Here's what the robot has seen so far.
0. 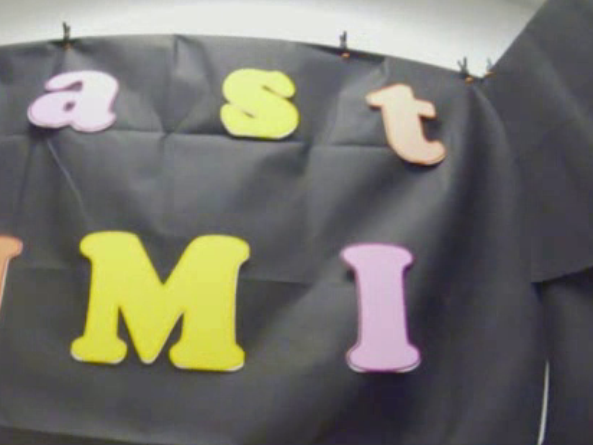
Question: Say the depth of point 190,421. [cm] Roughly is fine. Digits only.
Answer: 81

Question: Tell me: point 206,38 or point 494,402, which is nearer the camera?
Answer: point 494,402

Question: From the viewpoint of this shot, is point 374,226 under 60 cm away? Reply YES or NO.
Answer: NO

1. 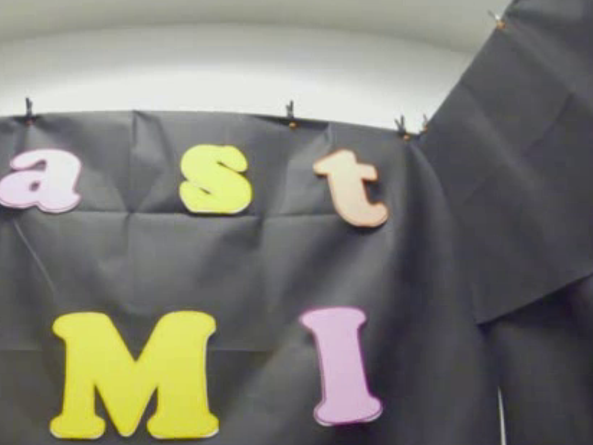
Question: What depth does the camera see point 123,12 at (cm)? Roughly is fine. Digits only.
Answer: 199

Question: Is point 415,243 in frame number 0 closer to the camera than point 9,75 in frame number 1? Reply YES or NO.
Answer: YES

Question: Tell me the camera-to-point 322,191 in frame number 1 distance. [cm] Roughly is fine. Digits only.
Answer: 138

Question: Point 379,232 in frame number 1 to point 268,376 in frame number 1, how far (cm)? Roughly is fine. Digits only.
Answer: 58

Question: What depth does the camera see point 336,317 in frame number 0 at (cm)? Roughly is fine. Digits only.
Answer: 98

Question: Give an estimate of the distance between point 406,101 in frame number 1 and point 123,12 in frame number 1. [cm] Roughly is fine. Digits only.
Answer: 140

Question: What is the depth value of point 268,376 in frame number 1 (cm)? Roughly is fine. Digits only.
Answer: 97

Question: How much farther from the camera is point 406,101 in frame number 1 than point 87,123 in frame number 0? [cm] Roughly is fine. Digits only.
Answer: 94

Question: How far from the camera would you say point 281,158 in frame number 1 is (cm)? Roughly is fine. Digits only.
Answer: 144

